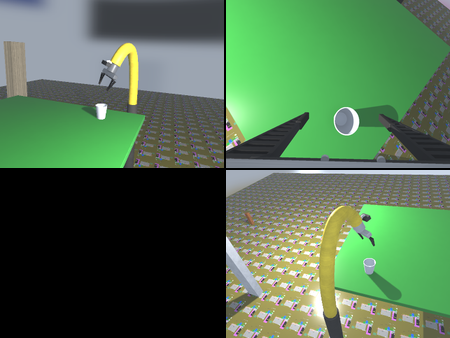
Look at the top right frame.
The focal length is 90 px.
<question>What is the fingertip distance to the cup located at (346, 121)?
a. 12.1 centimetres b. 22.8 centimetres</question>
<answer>b. 22.8 centimetres</answer>
